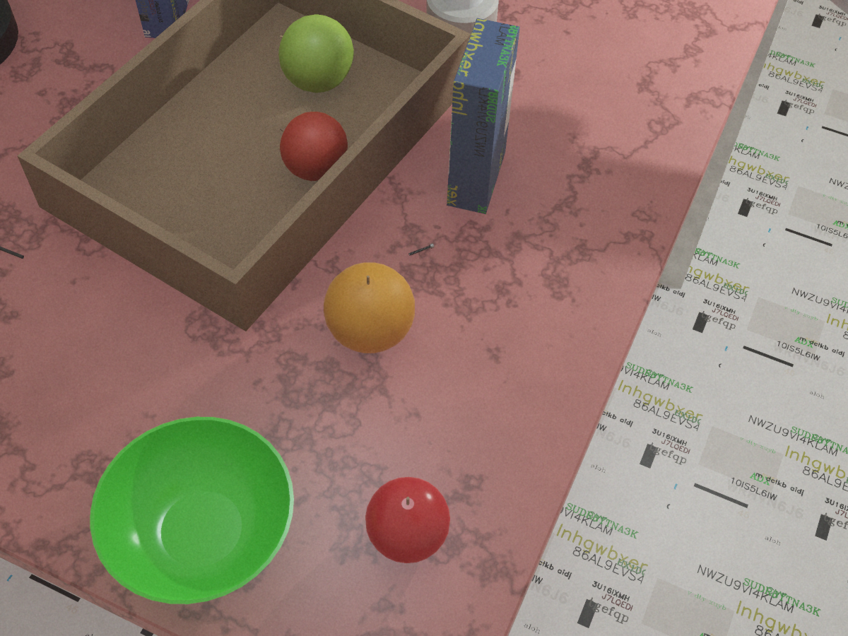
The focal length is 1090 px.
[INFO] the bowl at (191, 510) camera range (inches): 35.4
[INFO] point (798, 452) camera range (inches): 65.1
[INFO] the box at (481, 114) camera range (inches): 38.2
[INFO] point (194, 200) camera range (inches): 42.6
